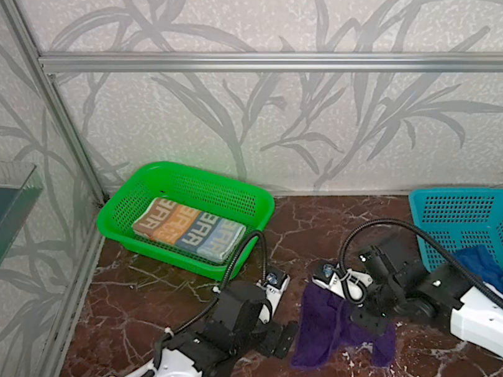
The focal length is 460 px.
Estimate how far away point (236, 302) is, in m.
0.643
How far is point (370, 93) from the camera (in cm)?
105.7
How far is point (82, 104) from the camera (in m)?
1.064
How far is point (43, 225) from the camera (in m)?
1.024
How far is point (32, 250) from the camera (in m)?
0.992
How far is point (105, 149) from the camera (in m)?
1.161
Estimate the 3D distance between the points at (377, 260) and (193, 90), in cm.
65.0
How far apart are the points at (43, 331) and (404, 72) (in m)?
0.990
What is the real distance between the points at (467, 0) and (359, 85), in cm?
26.8
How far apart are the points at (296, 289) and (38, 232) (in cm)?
58.3
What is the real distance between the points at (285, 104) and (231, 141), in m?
0.173
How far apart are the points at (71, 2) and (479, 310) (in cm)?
91.8
